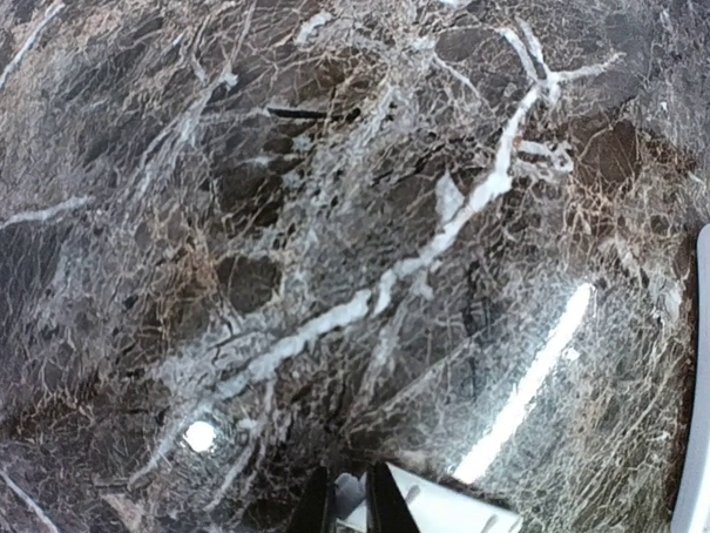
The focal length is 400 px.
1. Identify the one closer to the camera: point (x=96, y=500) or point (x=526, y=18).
point (x=96, y=500)
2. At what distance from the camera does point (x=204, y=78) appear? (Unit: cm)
10.7
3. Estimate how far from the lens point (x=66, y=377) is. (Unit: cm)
9.8
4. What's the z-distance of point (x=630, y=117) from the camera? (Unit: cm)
11.9
